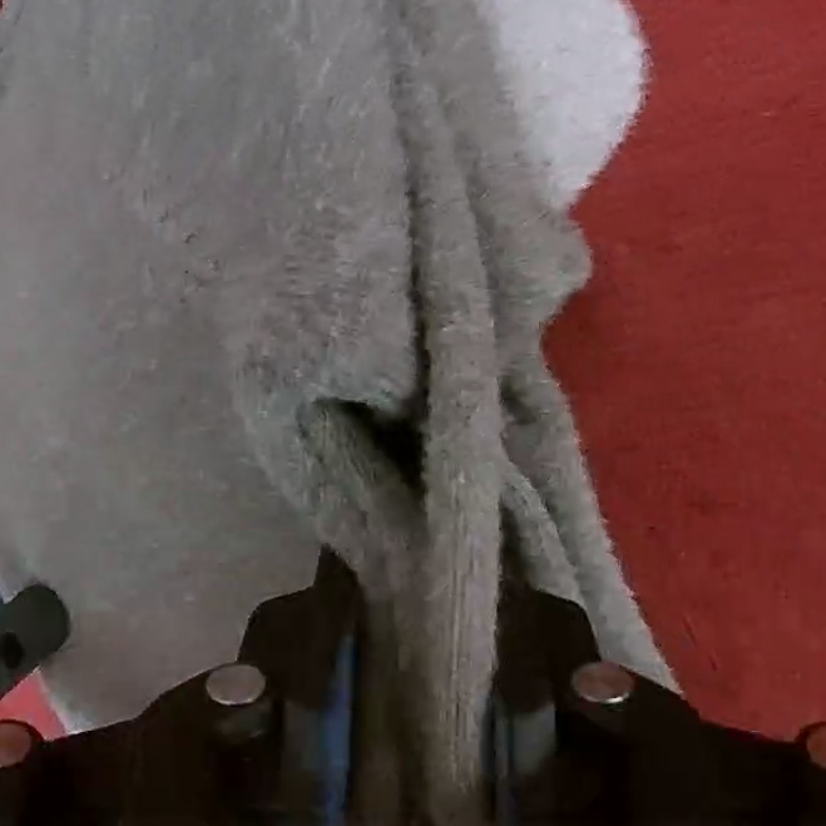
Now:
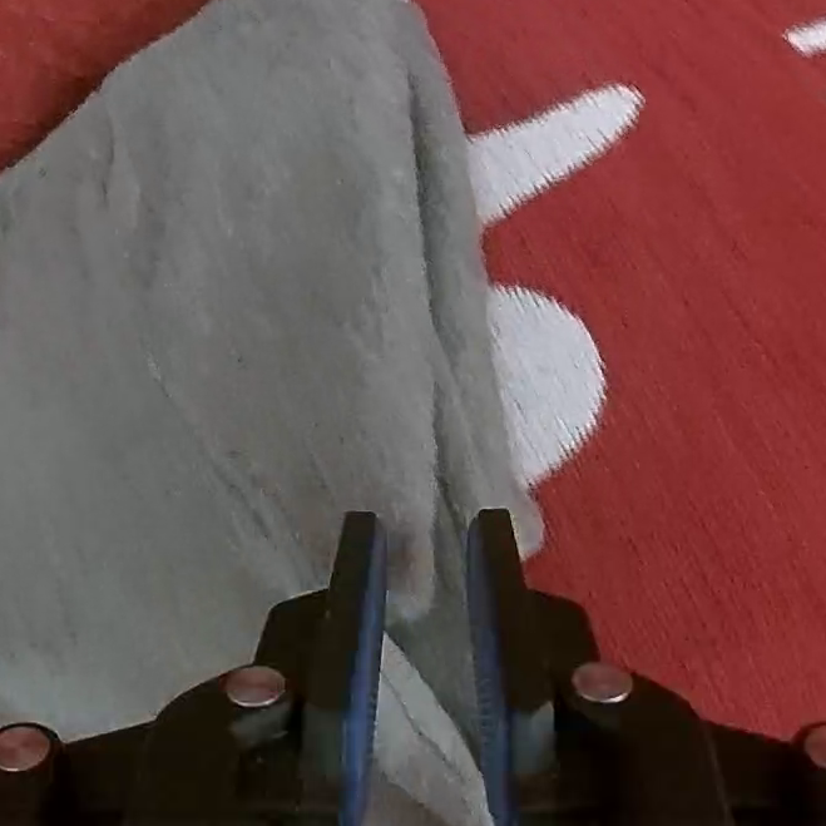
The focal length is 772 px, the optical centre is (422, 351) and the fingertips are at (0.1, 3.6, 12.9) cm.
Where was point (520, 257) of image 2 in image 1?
out of view
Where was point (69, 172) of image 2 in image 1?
[28, 2]
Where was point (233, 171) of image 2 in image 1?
out of view
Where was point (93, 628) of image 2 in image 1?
[96, 508]
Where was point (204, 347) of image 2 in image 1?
[143, 119]
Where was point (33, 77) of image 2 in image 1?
out of view
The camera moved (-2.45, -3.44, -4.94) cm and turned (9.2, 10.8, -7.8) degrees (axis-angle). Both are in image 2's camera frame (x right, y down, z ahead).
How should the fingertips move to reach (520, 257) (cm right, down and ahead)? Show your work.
Match in image 1: out of view, so can't triangulate
Depth ≈ 19.5 cm
Right of the camera = (x − centre x) × depth ÷ focal length = (520 − 422) × 19.5 ÷ 772 = 2.5 cm
Down from the camera = (y − centre y) × depth ÷ focal length = (257 − 351) × 19.5 ÷ 772 = -2.4 cm
From the fingertips = (right, down, depth) − fingertips = (2.5, -2.4, 19.5) − (0.1, 3.6, 12.9) = (2.4, -6.0, 6.6) cm
Between the fingers? no
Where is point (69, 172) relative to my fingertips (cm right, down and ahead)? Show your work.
Match in image 1: (28, 2)
Lens distortion: too large to triangulate
Depth ≈ 23.7 cm
Right of the camera ≈ -11.9 cm
Down from the camera ≈ -6.1 cm
From the fingertips = (right, down, depth) − fingertips = (-11.9, -6.1, 23.7) − (0.1, 3.6, 12.9) = (-12.0, -9.7, 10.8) cm
Between the fingers? no
